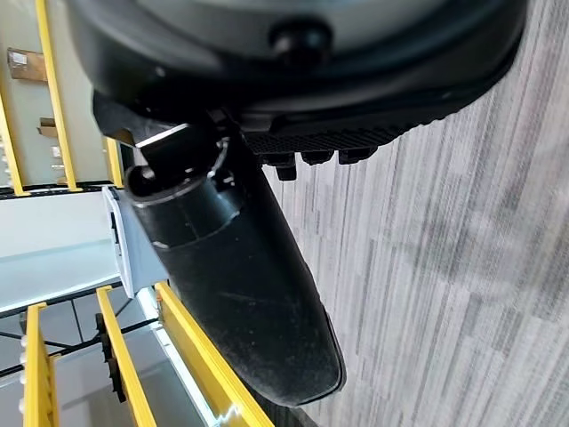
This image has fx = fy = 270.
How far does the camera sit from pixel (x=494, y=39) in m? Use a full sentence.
Pixel (x=494, y=39) has a depth from the camera of 0.052 m.

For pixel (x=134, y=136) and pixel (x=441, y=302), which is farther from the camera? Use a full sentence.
As for pixel (x=134, y=136) and pixel (x=441, y=302), the farther away is pixel (x=441, y=302).

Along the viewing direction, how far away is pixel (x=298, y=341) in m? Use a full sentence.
The estimated depth of pixel (x=298, y=341) from the camera is 0.081 m.

